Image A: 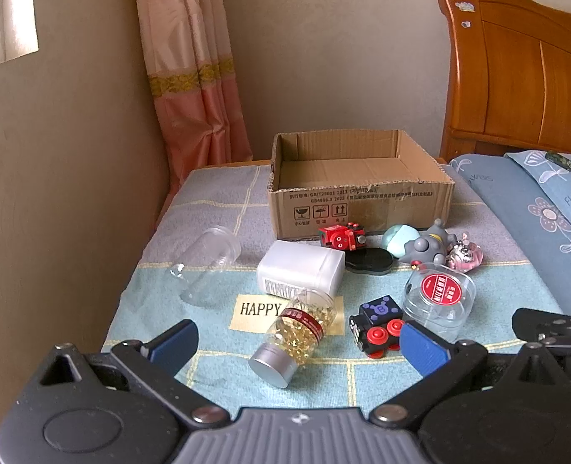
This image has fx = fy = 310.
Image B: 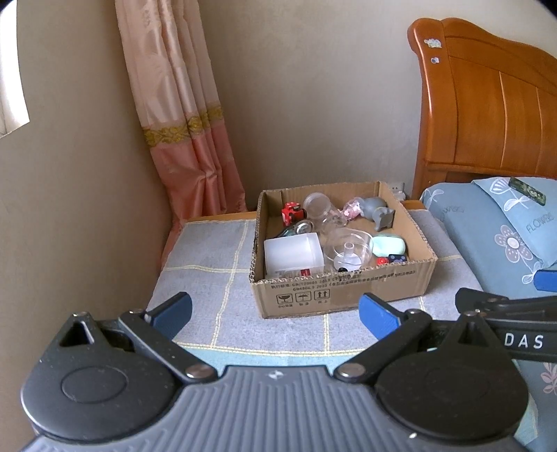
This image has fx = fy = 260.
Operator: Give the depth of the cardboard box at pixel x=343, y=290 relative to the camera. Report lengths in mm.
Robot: 322
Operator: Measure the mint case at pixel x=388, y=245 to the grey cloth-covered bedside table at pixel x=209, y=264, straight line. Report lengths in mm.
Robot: 309
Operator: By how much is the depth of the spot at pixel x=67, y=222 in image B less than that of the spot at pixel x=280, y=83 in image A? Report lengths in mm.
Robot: 591
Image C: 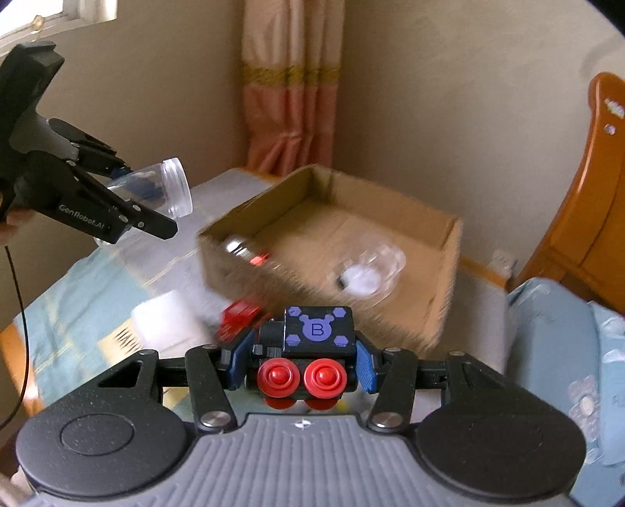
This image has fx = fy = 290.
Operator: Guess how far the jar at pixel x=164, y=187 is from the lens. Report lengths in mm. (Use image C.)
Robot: 208
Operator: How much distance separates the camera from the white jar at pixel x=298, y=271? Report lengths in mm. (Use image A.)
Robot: 319
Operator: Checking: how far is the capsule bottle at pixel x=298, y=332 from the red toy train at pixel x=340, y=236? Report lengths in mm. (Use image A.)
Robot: 142
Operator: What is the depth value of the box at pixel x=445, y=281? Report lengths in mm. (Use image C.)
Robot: 286
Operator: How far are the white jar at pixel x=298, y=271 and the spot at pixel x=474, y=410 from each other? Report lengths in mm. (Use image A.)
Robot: 269
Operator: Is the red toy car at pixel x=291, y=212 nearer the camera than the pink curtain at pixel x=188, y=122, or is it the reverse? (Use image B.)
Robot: red toy car
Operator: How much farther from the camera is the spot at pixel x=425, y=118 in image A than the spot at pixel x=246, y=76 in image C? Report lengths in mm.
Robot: 407
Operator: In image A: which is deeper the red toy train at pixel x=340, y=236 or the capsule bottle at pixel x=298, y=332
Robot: red toy train
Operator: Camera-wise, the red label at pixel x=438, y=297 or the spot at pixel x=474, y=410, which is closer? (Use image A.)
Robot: spot at pixel x=474, y=410
